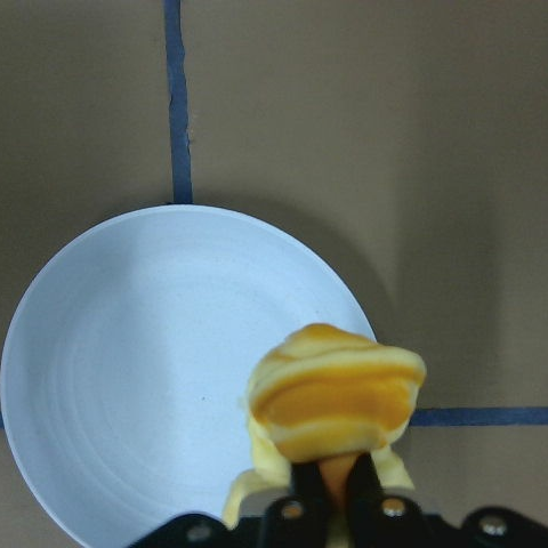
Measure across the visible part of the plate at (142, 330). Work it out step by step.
Physical span ≈ 19.2 cm
Opposite edges: (37, 499), (273, 227)
Span in pixels = √((273 − 37)² + (499 − 227)²) = 360 px
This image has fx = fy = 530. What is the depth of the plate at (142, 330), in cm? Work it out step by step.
Distance = focal length × physical span ÷ span in pixels = 530 × 19.2 ÷ 360 = 28.3 cm
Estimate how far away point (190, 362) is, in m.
0.294
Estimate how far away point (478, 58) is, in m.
0.263
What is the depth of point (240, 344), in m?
0.290
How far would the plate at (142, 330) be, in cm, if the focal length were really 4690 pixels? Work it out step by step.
Distance = focal length × physical span ÷ span in pixels = 4690 × 19.2 ÷ 360 = 250.1 cm
